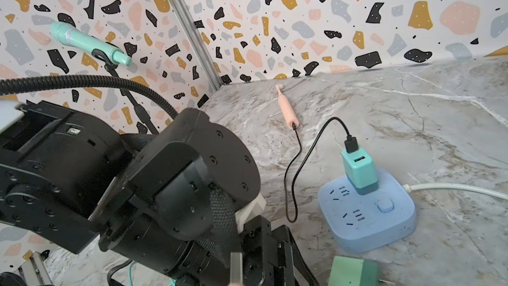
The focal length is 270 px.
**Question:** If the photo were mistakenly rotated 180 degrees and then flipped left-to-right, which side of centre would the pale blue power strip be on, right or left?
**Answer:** right

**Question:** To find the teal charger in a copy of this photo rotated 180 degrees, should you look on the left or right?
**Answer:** left

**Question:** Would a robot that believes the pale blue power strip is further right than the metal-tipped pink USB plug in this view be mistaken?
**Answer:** no

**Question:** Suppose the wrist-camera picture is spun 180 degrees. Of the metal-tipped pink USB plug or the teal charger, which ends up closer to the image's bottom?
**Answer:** the teal charger

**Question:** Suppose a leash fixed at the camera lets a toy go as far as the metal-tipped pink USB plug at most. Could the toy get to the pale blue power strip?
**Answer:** no

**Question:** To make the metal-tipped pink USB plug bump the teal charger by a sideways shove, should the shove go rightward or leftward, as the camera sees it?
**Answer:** rightward

